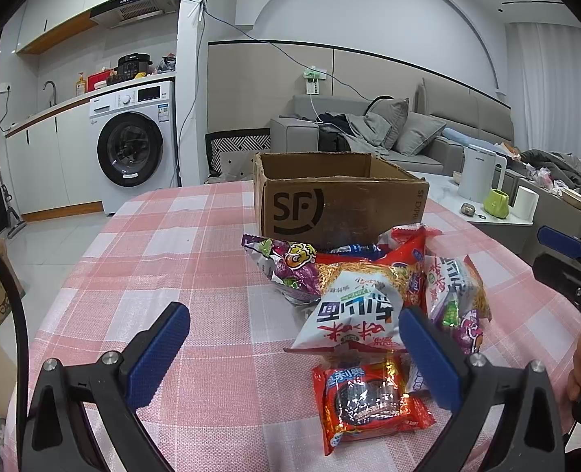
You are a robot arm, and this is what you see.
From the viewpoint of this photo, point (302, 134) is one hundred sixty-four centimetres away.
Measured from the camera, point (245, 115) is two hundred ten centimetres away.
The camera sees point (360, 37) at a depth of one hundred eighty-seven centimetres.
Behind point (103, 245), at a greater camera distance, sits point (188, 149), by one hundred thirty-two centimetres.
The camera is separated from point (219, 63) by one hundred eighty-four centimetres.
